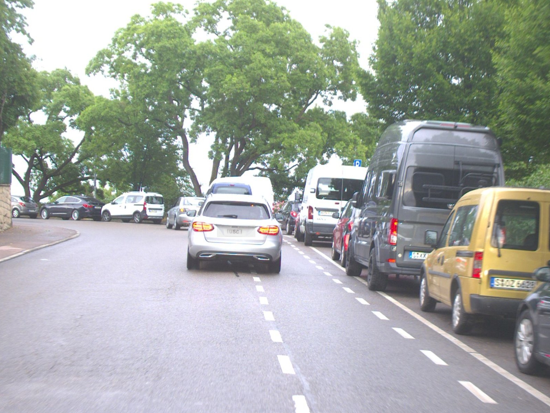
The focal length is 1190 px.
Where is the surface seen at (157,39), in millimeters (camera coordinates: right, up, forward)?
(-6645, 9341, 66914)

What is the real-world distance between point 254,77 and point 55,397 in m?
54.2

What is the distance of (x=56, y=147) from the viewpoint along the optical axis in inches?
3059

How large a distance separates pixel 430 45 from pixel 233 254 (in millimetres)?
7067

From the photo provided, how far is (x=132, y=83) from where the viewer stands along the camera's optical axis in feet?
256

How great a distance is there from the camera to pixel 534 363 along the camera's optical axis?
1095 cm

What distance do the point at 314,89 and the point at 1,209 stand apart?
95.5 ft

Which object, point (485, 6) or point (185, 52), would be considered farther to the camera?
point (185, 52)

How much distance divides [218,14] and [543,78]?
2100 inches

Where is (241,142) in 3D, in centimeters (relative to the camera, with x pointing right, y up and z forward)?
(-210, 401, 7431)

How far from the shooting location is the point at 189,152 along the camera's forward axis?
254 ft

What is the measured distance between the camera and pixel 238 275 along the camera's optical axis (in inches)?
823

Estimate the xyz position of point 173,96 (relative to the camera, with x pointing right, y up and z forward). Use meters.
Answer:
(-5.61, 6.05, 65.61)

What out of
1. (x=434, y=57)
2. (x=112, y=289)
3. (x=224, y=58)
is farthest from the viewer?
(x=224, y=58)

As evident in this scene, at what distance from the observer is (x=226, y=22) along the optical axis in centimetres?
6845

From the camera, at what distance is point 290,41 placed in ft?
214

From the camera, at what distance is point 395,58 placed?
26032 mm

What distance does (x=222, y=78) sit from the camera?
63352 millimetres

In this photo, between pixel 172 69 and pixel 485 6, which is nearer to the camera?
pixel 485 6

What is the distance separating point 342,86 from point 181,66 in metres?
9.31

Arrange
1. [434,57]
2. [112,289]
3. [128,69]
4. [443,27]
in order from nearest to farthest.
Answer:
[112,289] < [434,57] < [443,27] < [128,69]

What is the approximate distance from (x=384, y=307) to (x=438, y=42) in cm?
980

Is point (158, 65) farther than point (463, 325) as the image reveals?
Yes
